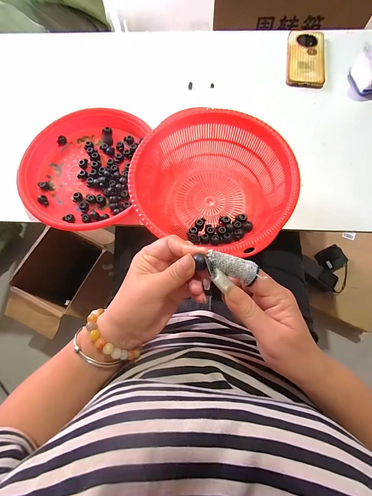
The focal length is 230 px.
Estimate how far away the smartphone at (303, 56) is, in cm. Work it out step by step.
Opposite edges: (307, 31), (306, 88)
Physical size parallel to the image plane ~ 12.5 cm
Apparent size = sqrt((307 - 306)**2 + (88 - 31)**2) = 57 px
Distance = focal length * physical size / apparent size = 230 * 12.5 / 57 = 50.4 cm
